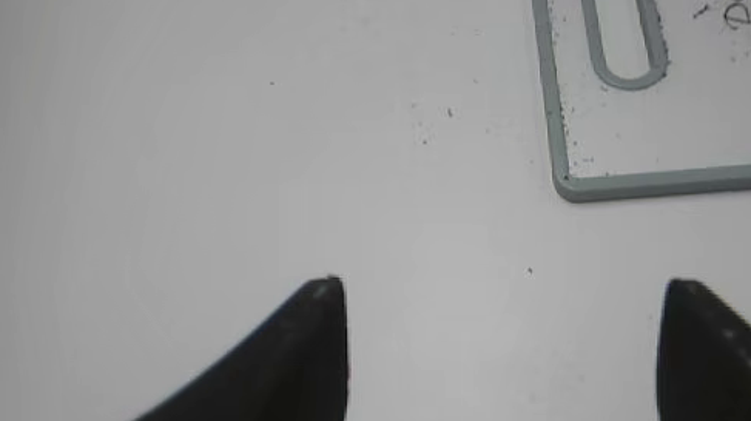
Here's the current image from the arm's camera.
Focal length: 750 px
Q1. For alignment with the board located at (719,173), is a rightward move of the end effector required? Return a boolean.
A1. true

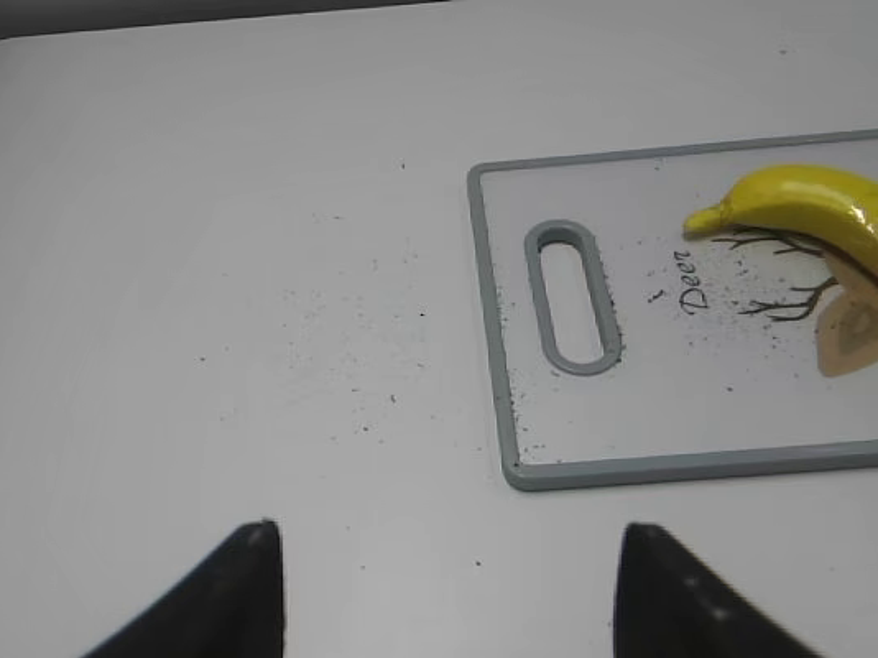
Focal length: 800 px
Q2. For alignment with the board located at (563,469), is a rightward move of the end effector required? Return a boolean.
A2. true

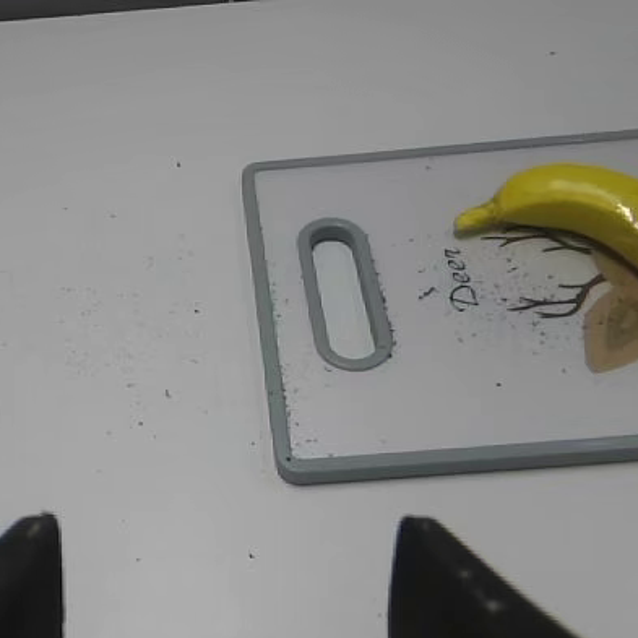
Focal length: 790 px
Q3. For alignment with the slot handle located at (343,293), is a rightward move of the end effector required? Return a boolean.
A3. true

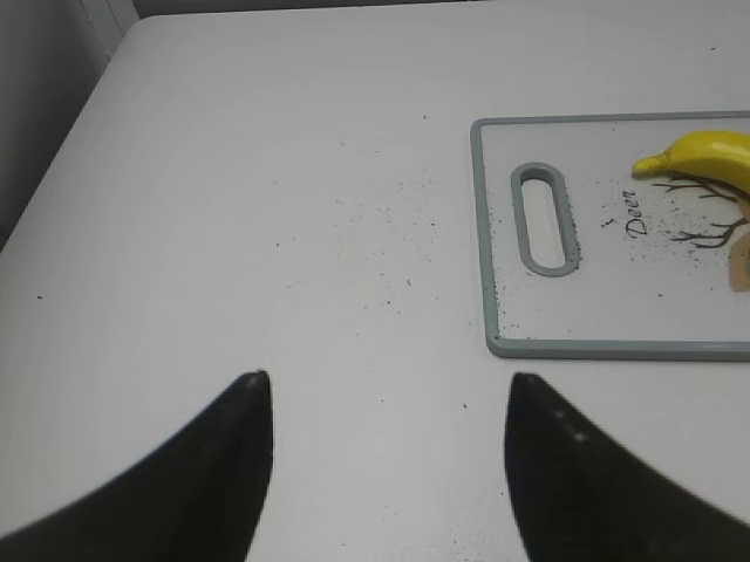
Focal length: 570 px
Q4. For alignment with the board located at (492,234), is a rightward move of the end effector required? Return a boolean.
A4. true

